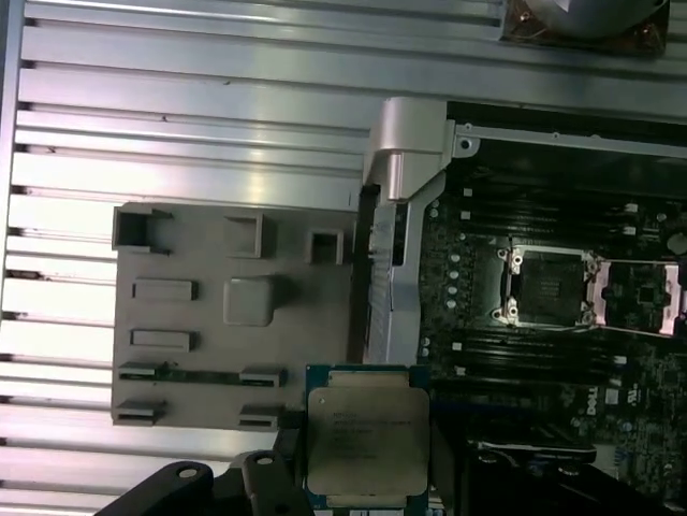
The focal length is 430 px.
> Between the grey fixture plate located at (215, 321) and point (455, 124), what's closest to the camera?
point (455, 124)
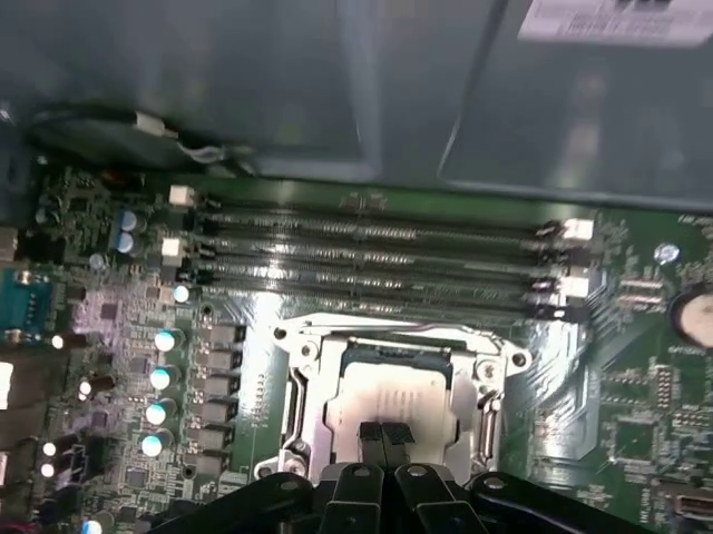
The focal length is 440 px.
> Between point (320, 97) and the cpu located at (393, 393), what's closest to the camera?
point (320, 97)
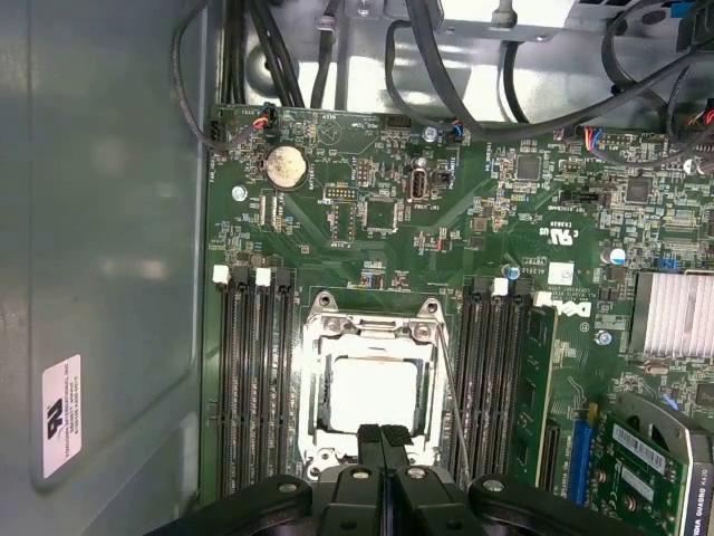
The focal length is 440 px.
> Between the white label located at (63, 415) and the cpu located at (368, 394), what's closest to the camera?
white label
